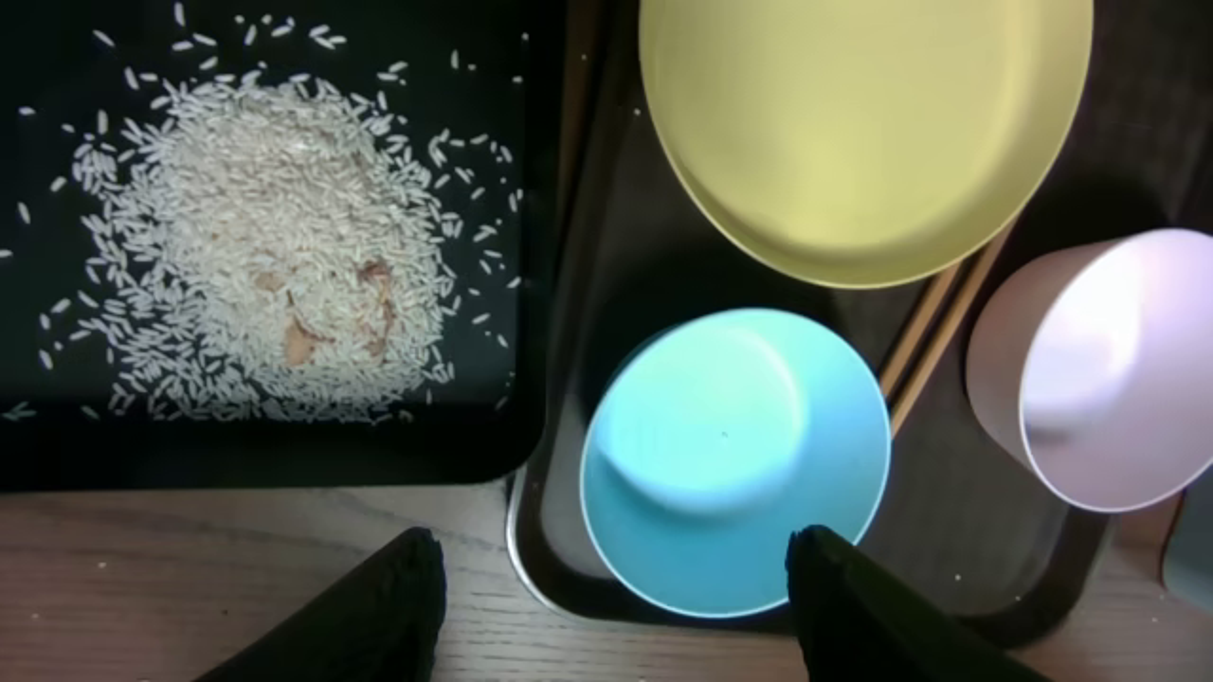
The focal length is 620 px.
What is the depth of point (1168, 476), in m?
0.266
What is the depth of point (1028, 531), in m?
0.315
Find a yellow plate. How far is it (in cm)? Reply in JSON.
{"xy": [861, 116], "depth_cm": 25.3}
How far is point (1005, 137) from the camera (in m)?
0.260
